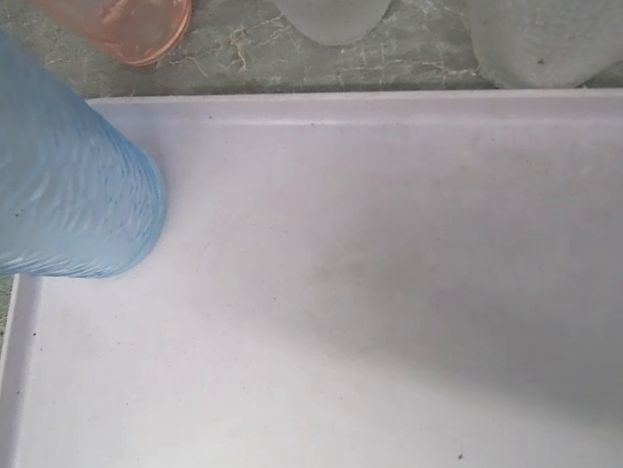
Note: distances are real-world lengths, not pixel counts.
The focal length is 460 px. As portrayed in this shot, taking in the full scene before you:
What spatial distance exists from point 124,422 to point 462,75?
0.708ft

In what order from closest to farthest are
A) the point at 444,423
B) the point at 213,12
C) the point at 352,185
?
the point at 444,423, the point at 352,185, the point at 213,12

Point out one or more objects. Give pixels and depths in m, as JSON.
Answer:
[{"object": "lilac tray", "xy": [483, 334], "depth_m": 0.189}]

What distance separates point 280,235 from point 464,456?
0.113m

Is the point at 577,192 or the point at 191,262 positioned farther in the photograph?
the point at 191,262

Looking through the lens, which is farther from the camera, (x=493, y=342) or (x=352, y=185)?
(x=352, y=185)

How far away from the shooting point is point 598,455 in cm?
17.6

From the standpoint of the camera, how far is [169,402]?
0.678ft

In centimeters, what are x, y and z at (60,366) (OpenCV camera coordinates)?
(-12.7, 6.3, 21.8)

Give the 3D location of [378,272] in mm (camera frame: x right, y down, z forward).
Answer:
(28, 16, 200)

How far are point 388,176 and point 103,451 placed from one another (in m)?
0.179

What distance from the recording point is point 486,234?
7.69 inches

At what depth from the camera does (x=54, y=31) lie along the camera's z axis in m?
0.257

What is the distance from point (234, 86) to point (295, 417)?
15.1 cm

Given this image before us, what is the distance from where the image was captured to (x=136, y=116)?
0.769 ft

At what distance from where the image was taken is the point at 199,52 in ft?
0.778

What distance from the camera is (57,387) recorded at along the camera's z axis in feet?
0.712

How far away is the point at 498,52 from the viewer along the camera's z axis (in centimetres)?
18.0
